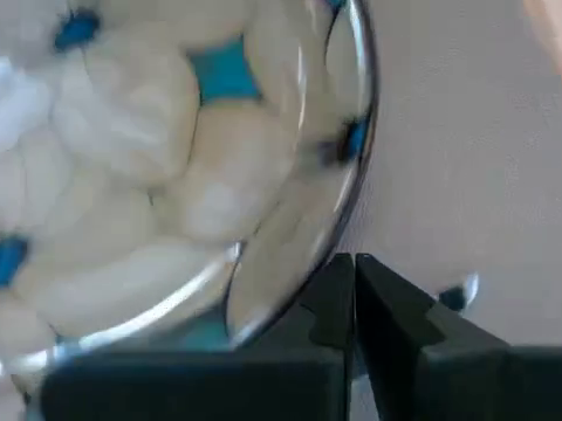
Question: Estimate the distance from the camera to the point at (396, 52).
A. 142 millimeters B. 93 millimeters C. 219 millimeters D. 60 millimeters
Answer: A

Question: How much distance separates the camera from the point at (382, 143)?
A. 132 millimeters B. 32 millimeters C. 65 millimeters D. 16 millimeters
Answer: A

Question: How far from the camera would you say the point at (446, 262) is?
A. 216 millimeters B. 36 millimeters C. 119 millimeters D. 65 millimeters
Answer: C

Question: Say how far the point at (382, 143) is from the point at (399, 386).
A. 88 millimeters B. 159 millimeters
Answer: A

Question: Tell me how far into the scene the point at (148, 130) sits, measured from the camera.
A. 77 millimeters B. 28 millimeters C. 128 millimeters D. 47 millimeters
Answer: C

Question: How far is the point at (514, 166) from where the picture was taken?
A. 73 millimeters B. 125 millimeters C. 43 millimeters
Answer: B

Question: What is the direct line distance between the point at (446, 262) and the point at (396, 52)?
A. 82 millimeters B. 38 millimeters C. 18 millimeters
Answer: A

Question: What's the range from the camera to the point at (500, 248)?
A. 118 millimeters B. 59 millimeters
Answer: A

